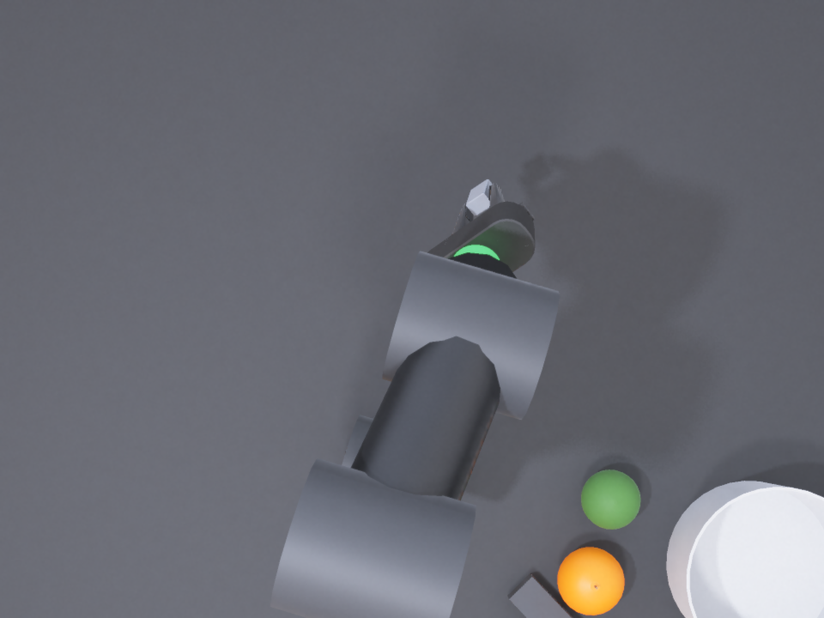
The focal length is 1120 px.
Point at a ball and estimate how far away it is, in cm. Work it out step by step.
Pixel: (610, 499)
Edge pixels: (584, 486), (637, 512)
Size in the image = √((637 - 584)² + (512 - 486)²) = 59 px
True size ≈ 6.4 cm
Depth = focal length · true size / size in the image = 1120 · 6.4 / 59 = 121.5 cm
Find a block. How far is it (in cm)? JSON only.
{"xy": [479, 198], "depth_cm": 112.6}
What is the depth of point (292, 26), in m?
1.35
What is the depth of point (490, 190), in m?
1.12
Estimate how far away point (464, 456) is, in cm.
78.6
